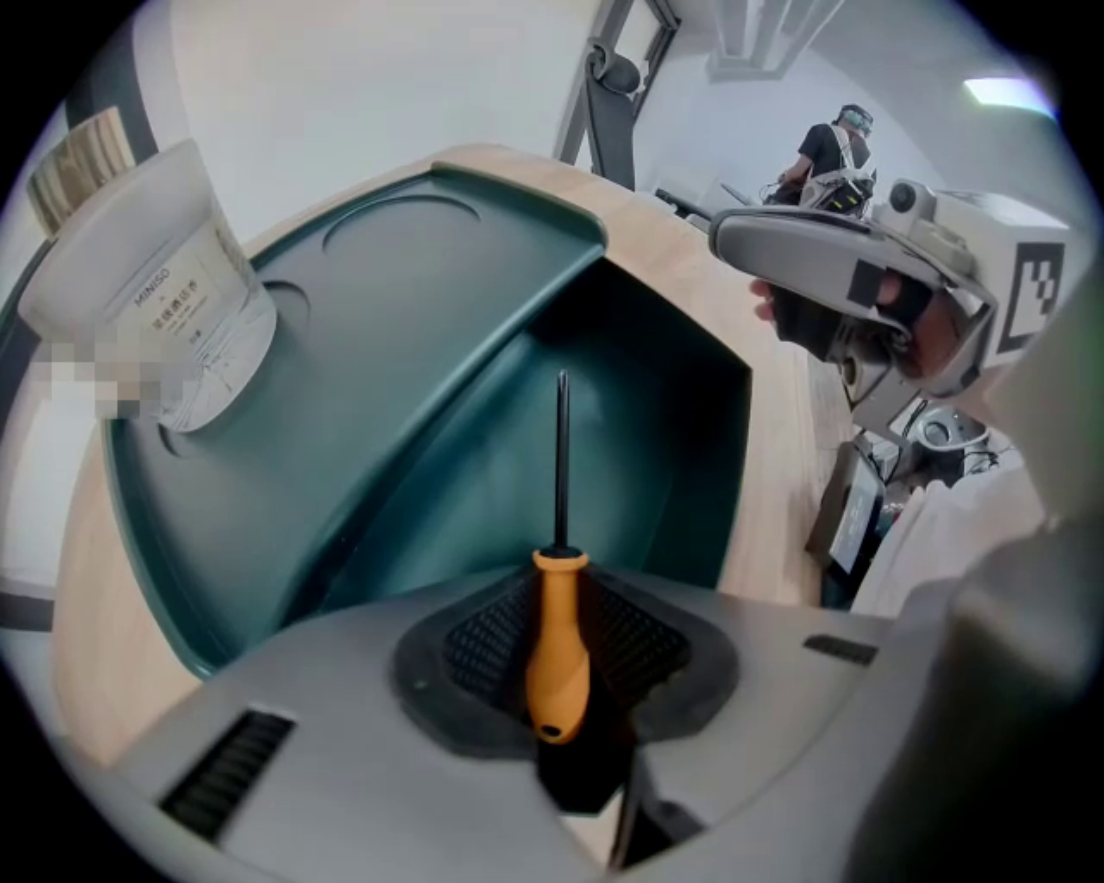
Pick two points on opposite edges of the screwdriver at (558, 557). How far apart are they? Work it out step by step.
True size ~ 2.1 cm
Endpoints: (533, 557), (585, 557)
Size in pixels = 585 - 533 = 52 px
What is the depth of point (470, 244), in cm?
9.8
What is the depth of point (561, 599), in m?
0.096
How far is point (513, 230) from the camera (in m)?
0.108
